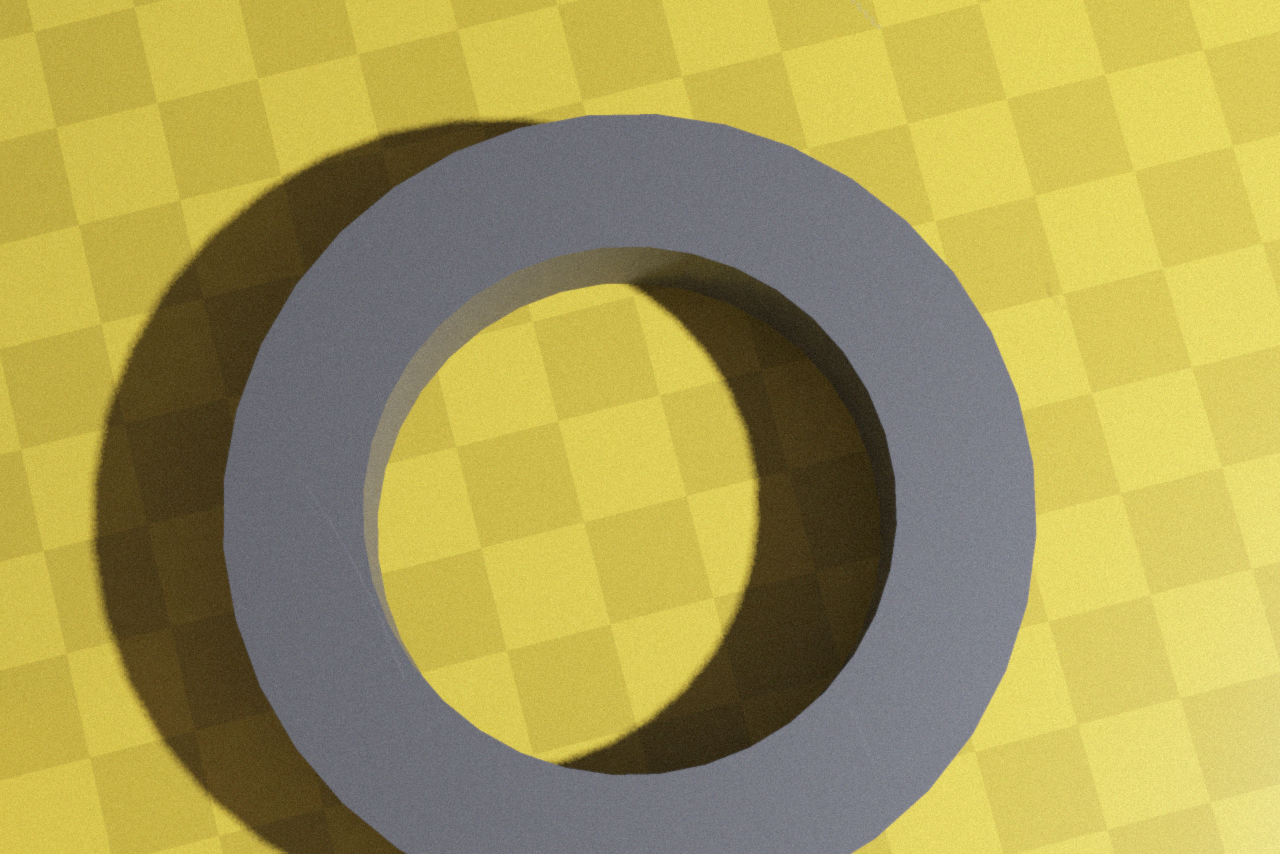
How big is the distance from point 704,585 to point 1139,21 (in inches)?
4.40

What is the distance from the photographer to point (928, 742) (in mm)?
385

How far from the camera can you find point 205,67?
426 mm

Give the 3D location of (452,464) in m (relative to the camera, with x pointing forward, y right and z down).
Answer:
(0.416, -0.028, 0.006)

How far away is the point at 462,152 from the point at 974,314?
0.255 feet

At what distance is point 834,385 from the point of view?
1.367ft

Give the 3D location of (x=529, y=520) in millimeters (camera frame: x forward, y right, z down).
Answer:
(415, -17, 14)

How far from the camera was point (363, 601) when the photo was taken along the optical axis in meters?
0.388

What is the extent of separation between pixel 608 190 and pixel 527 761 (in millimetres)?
83

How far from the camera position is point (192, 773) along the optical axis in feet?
1.338

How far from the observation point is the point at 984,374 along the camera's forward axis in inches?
15.53

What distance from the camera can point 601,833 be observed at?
38.3 cm

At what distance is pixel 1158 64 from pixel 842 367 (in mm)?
74

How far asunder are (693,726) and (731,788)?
0.087 ft

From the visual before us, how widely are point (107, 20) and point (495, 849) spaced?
0.144 meters

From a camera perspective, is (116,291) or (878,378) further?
(116,291)

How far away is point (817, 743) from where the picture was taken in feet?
1.264

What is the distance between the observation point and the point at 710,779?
384mm

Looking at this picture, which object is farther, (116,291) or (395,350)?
(116,291)

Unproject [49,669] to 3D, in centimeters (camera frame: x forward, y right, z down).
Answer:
(41.0, -8.8, 3.6)
